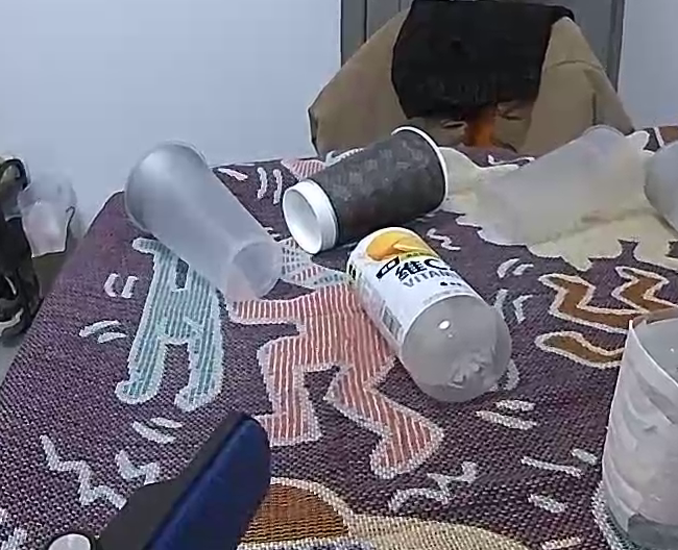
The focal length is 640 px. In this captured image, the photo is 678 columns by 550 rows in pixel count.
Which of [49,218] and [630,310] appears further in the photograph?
[49,218]

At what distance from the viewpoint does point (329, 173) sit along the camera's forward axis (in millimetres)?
553

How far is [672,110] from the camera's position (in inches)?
63.42

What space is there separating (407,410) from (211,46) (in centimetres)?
165.2

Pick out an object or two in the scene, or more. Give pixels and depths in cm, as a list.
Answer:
- dark paper cup [371, 199]: 55.2 cm
- chair [471, 78]: 111.1 cm
- plastic bottle [429, 313]: 35.9 cm

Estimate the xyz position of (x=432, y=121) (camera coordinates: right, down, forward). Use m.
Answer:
(0.171, -0.290, 1.182)

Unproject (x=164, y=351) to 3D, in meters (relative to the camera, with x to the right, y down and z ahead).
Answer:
(-0.125, 0.054, 0.441)

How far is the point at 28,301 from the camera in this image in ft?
6.163

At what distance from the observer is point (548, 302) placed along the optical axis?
463mm

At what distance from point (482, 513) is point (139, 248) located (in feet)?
1.307

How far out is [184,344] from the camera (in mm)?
450

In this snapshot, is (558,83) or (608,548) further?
(558,83)

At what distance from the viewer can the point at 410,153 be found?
57.2cm

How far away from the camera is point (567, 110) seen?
100.4cm

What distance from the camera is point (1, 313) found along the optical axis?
1.861m

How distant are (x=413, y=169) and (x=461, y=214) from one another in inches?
3.47

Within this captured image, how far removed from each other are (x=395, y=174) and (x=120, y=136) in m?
1.541

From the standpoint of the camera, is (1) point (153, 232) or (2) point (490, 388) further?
(1) point (153, 232)
